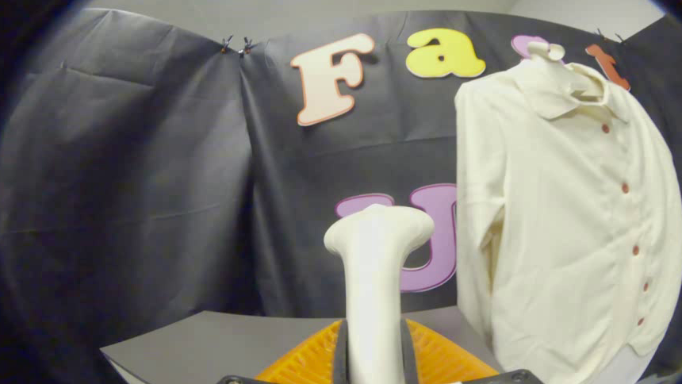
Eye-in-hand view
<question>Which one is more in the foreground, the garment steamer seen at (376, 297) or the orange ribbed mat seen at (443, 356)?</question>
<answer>orange ribbed mat</answer>
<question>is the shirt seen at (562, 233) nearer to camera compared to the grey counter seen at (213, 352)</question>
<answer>yes</answer>
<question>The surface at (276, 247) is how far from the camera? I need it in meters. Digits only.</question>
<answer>0.642</answer>
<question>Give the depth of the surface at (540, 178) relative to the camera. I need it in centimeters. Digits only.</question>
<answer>23.3</answer>
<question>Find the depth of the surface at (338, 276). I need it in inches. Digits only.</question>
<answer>25.8</answer>
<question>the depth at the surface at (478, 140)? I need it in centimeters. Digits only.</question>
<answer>27.1</answer>
